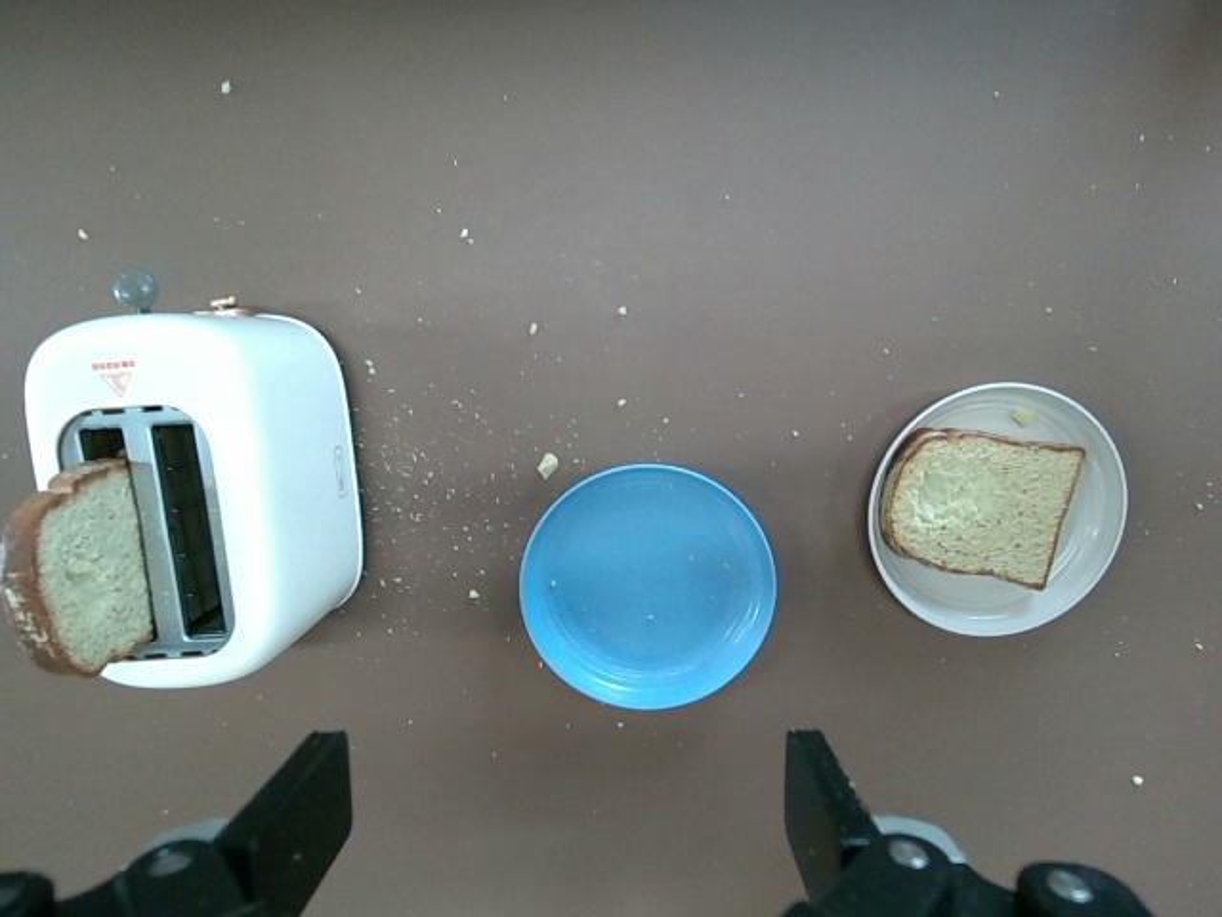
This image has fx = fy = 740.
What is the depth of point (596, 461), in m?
0.577
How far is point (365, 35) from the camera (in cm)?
52.9
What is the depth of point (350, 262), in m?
0.554
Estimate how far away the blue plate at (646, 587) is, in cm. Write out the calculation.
Actual span ~ 19.8 cm
Opposite edges: (520, 586), (776, 586)
Apparent span = 776 - 520 = 256 px
Depth = focal length * actual span / apparent span = 740 * 19.8 / 256 = 57.2 cm
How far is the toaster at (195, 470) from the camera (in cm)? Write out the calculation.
Actual span ~ 21.4 cm
Opposite edges: (172, 315), (227, 681)
Apparent span = sqrt((227 - 172)**2 + (681 - 315)**2) = 370 px
Depth = focal length * actual span / apparent span = 740 * 21.4 / 370 = 42.8 cm
